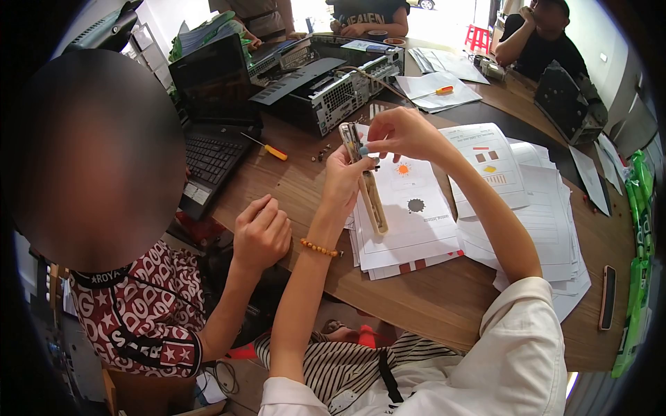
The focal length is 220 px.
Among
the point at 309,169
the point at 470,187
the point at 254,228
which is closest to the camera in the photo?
the point at 470,187

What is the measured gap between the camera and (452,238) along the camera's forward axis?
28.5 cm

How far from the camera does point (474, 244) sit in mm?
278

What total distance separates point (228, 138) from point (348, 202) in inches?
15.22

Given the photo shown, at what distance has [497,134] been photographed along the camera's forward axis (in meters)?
0.324

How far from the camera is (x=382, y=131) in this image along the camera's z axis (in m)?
0.286

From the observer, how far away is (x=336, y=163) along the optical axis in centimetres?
28.8

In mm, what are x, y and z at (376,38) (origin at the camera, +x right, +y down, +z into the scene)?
(143, -713, 664)

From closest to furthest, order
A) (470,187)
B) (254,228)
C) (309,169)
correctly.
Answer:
(470,187) → (254,228) → (309,169)

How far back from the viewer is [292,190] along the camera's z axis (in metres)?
0.384

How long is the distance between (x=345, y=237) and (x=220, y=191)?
0.286 m

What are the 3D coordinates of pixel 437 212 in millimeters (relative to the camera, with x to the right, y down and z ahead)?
(149, 3, 315)

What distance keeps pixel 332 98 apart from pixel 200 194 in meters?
0.342

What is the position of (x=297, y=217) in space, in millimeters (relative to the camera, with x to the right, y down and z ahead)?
(-75, 12, 354)

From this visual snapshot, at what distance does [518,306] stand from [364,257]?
0.221 meters

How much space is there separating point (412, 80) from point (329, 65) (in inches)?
9.14

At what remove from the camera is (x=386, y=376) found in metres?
0.359

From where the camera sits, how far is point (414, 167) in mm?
356

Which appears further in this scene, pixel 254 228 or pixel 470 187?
pixel 254 228

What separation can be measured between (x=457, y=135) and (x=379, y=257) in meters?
0.289

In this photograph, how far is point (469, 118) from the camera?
0.419 meters

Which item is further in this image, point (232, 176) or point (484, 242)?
point (232, 176)

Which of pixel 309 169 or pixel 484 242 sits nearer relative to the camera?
pixel 484 242
